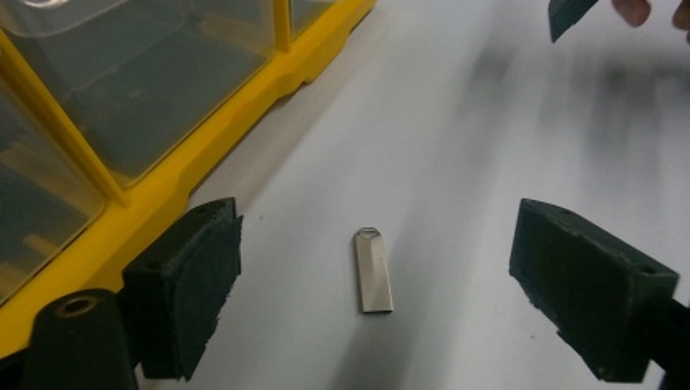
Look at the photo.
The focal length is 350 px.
**quick q: the spot at <580, 325> farther from cam than the small silver USB stick at pixel <373, 270>?
[A] No [B] Yes**
A

**quick q: the organizer at pixel <202, 153> farther from cam than the spot at <492, 187>?
[A] Yes [B] No**
B

**quick q: the spot at <394, 246> farther from cam than the spot at <541, 51>?
[A] Yes [B] No**
B

**Give me the depth of the spot at <194, 69>.
[A] 4 centimetres [B] 7 centimetres [C] 15 centimetres [D] 10 centimetres**
C

**Estimate the distance from the camera to the spot at <406, 226>.
[A] 38 centimetres [B] 83 centimetres [C] 17 centimetres [D] 181 centimetres**
C

**Quick one: depth of the spot at <505, 270>?
[A] 8 centimetres [B] 16 centimetres**
B

**I'm wondering how far the small silver USB stick at pixel <373, 270> is from the organizer at pixel <202, 153>.
[A] 5 centimetres [B] 17 centimetres [C] 3 centimetres [D] 9 centimetres**
D

